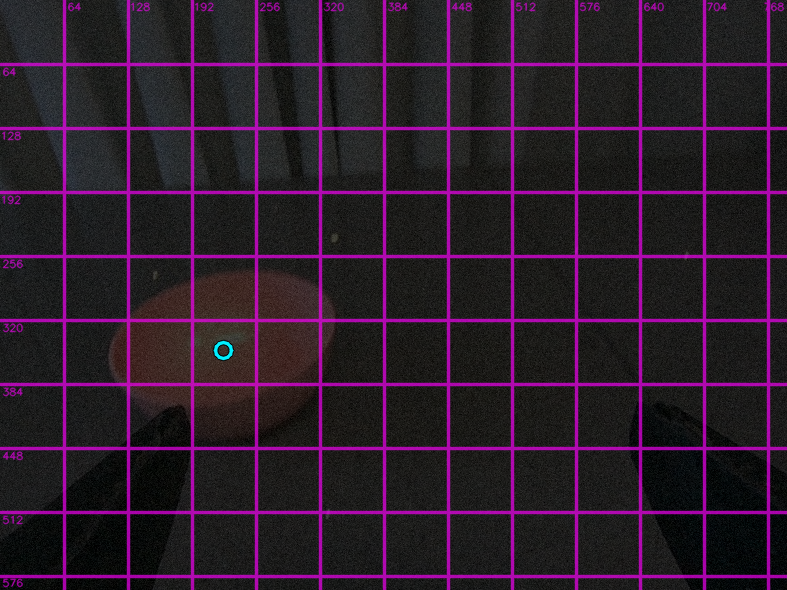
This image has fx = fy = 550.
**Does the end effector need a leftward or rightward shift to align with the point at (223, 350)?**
Left, as far as I can tell.

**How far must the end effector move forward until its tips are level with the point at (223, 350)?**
The point at (223, 350) is 239mm ahead.

